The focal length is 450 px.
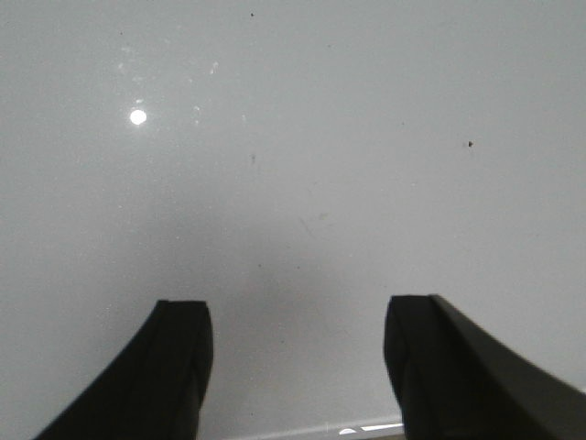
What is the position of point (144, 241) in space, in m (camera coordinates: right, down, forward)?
(-0.096, 0.021, 0.297)

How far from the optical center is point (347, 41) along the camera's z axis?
34.3 cm

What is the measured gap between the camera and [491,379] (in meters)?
0.076

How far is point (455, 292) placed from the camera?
11.35 inches

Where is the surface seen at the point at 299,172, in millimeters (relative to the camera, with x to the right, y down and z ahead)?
(7, -25, 312)

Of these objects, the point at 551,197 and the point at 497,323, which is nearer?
the point at 497,323

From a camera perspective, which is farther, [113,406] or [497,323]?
[497,323]

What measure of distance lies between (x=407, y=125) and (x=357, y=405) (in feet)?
0.622

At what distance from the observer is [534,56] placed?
339mm

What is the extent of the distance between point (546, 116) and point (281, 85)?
0.191 metres

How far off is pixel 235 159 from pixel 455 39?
190 millimetres

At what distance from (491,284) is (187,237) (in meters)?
0.199

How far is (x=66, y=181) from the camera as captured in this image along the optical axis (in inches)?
12.18

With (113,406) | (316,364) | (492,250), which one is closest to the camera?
(113,406)

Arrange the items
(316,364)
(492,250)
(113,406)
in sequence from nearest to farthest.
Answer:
(113,406) → (316,364) → (492,250)

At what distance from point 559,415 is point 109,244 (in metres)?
0.279

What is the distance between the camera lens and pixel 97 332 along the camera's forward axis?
0.920ft

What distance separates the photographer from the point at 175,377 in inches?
3.22

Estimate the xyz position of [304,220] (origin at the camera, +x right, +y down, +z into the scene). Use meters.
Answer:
(0.010, 0.007, 0.302)

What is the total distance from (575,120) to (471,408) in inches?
12.43

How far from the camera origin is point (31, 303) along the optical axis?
0.936ft

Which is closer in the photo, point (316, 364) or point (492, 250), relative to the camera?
point (316, 364)

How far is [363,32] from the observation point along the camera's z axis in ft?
1.134
